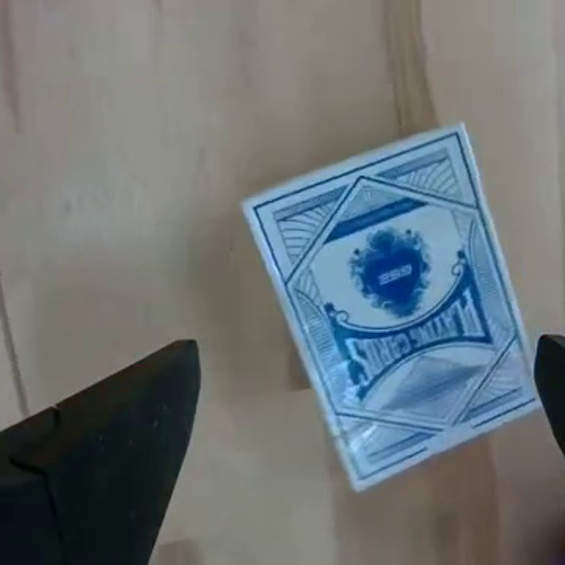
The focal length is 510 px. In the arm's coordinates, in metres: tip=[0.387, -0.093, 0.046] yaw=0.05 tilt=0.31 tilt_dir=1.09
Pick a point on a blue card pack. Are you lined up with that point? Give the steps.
Blue card pack: at (393, 308)
Where the gripper would land: (349, 333)
Gap right in the picture ≈ 0.012 m
Gap up in the picture ≈ 0.006 m
Picture right, in the arm's axes = (cos(yaw), sin(yaw)) = (cos(0.05), sin(0.05)) = (0.999, 0.050)
Picture up, in the arm's axes = (-sin(yaw), cos(yaw)) = (-0.050, 0.999)
Move = gap right * picture right + gap up * picture up = 0.012 * (0.999, 0.050) + 0.006 * (-0.050, 0.999) = (0.012, 0.007) m
Target = tip + move = (0.387, -0.093) + (0.012, 0.007) = (0.399, -0.086) m
Length of the move = sqrt(0.012^2 + 0.007^2) = 0.014 m
Lined up (within 0.02 m)? 0.014 < 0.02, so yes
